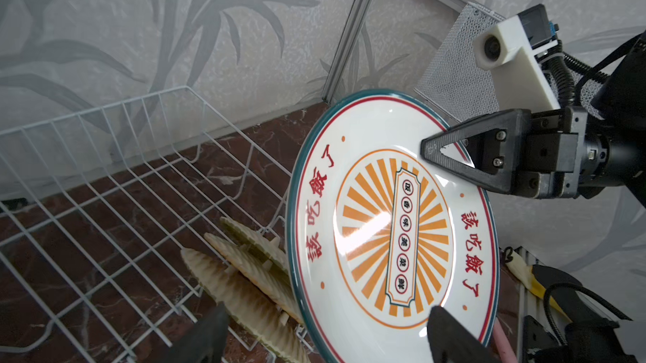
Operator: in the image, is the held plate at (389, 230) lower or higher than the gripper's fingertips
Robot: Higher
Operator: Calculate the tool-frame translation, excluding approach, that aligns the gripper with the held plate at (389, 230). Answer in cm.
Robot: Right by 4.7 centimetres and down by 2.3 centimetres
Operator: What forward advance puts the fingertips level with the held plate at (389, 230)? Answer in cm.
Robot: 8.4 centimetres
